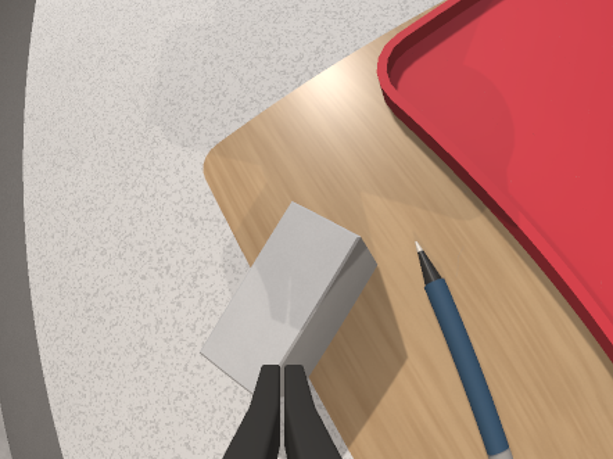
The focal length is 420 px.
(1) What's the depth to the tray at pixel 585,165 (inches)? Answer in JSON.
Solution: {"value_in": 6.1}
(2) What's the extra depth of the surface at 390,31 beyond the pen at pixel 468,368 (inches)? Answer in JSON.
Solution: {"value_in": 2.7}
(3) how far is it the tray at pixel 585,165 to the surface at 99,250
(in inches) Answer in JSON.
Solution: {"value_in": 10.0}
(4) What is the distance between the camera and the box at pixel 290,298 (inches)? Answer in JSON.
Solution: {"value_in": 5.4}
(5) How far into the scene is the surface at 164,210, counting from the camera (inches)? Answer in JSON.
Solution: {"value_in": 8.5}
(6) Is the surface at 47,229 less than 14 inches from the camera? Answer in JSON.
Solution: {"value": true}
